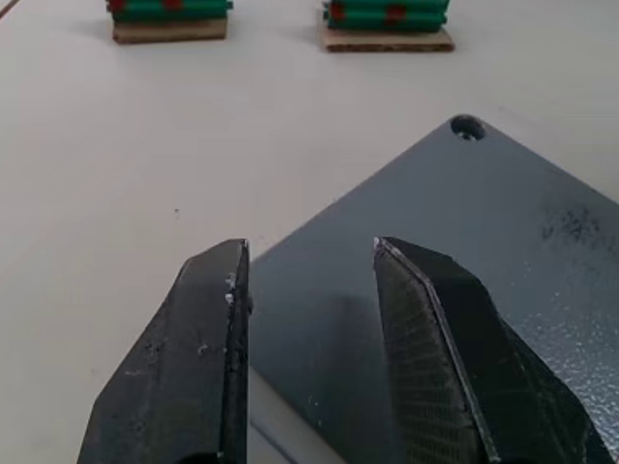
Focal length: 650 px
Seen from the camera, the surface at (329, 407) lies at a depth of 9.8 cm.
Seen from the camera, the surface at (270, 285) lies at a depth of 11.0 cm.
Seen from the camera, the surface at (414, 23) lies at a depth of 25.1 cm.
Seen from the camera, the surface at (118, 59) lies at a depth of 23.6 cm.
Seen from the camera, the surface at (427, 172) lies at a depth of 13.3 cm.
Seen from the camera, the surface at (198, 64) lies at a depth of 23.8 cm.
